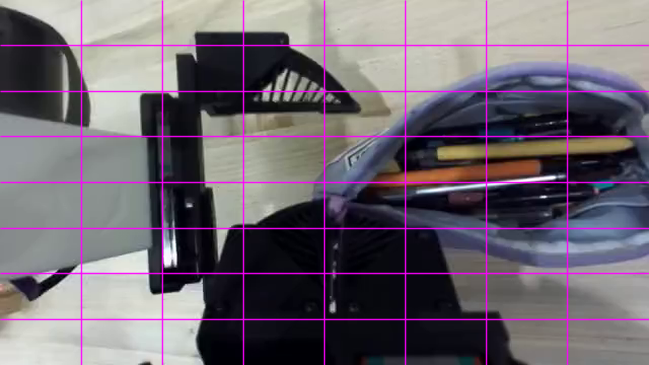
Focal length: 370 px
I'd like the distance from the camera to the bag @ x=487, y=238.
~8.4 in.

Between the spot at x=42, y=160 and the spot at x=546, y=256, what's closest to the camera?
The spot at x=42, y=160.

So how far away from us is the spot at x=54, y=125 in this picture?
~5.4 in.

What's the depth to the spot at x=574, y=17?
~10.2 in.

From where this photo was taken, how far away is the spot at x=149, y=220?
~7.0 in.

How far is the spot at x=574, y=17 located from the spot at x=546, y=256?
~6.8 in.

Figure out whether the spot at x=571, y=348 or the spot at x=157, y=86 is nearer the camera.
The spot at x=571, y=348.

